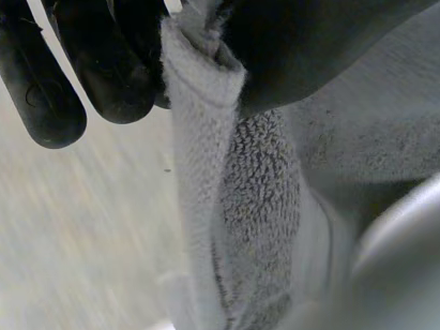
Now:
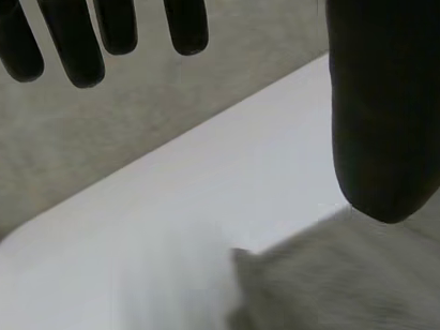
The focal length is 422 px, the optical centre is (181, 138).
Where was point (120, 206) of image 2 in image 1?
out of view
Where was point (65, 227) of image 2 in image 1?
out of view
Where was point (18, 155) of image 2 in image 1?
out of view
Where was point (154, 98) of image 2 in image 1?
[142, 278]
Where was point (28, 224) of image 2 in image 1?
out of view
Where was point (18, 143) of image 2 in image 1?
out of view
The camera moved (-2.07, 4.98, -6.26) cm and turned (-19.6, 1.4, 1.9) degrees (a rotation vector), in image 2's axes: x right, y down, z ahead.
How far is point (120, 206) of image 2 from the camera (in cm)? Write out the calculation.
Same point in image 1: out of view, so can't triangulate
Depth by eye ≈ 50.6 cm
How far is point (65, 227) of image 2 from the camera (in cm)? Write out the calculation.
Same point in image 1: out of view, so can't triangulate
Depth by eye ≈ 52.8 cm
